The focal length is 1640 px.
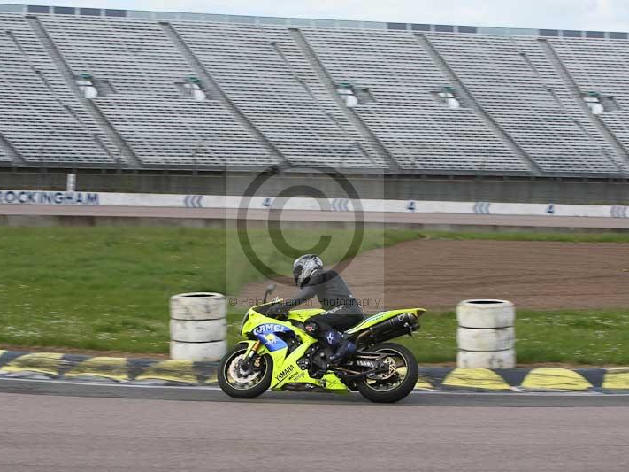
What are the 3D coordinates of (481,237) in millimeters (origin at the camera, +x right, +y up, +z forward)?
(5280, -56, 51968)

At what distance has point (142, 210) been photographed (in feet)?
221

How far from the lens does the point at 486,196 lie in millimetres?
75421

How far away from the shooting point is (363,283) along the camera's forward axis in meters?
34.6

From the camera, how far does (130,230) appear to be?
1866 inches

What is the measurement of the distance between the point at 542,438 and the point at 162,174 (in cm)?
5874

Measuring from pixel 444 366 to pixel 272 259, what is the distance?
2096 centimetres

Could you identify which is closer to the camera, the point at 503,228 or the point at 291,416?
the point at 291,416

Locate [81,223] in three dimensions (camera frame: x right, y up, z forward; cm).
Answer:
(-744, 40, 5258)

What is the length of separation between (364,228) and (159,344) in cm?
3238

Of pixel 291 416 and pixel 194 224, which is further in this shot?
pixel 194 224

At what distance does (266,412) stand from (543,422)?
2.71 meters

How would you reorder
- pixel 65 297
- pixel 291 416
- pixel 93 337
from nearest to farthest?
pixel 291 416
pixel 93 337
pixel 65 297

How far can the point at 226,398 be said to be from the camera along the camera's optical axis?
17542mm

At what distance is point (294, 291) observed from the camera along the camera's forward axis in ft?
103

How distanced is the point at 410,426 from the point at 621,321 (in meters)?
13.0

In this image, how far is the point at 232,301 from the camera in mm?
31382

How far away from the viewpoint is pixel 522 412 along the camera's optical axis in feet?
53.6

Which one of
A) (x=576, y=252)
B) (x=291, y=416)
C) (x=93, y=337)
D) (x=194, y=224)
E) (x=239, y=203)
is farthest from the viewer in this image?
(x=239, y=203)

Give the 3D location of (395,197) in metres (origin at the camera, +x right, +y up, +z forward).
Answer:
(3.70, 1.73, 74.77)

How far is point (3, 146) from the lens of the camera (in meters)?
75.2

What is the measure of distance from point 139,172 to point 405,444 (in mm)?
60922
